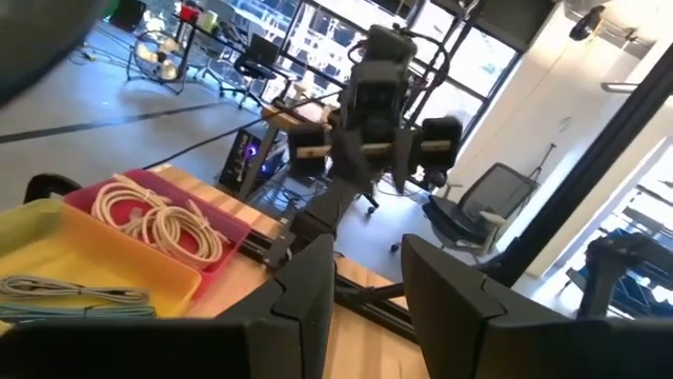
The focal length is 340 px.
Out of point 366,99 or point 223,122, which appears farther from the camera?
point 223,122

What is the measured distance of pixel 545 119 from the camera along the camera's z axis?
4044 millimetres

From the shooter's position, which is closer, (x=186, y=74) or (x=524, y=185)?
(x=524, y=185)

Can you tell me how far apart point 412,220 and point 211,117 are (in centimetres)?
256.9

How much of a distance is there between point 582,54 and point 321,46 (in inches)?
120.15

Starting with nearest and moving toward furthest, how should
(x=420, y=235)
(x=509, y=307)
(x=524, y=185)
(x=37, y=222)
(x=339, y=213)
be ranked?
1. (x=509, y=307)
2. (x=37, y=222)
3. (x=339, y=213)
4. (x=524, y=185)
5. (x=420, y=235)

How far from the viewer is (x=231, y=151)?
101.90 inches

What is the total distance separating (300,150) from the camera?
0.374 metres

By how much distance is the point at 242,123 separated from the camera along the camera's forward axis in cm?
418.3

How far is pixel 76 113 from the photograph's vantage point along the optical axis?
2590 millimetres

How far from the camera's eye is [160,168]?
807 mm

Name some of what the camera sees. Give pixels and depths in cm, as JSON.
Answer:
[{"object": "pink bin", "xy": [158, 220], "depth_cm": 56.4}]

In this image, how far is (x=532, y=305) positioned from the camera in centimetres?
6.3

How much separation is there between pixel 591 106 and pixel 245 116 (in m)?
4.177

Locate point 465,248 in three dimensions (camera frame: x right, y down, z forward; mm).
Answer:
(1019, 450, 2738)

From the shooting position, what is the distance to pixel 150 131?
9.564ft

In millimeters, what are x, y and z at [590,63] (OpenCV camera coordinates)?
(2883, -1480, 3858)

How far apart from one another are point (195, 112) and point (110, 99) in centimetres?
84.9
